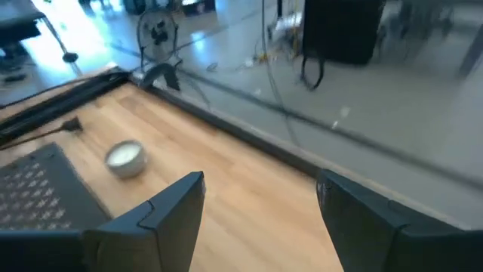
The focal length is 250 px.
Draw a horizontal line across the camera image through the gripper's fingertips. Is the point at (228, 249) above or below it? In the camera image, the point at (228, 249) is below the gripper's fingertips.
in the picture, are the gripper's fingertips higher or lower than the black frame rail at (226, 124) In the picture, the gripper's fingertips appear lower than the black frame rail at (226, 124).
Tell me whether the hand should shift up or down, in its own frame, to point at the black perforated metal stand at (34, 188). For pointing at the black perforated metal stand at (34, 188), the required vertical shift in the gripper frame is down.
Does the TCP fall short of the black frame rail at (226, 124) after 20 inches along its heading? No
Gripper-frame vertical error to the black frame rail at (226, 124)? The TCP, moving up or down in gripper coordinates to center on the black frame rail at (226, 124), needs to go 3.2 inches down.
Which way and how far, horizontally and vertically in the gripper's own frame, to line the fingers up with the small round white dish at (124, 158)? To center the small round white dish at (124, 158) on the tool axis, the gripper moves 7.8 inches left and 4.5 inches down.
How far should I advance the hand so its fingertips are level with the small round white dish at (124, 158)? 10.3 inches forward.
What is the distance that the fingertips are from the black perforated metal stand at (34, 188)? The fingertips are 8.9 inches from the black perforated metal stand at (34, 188).
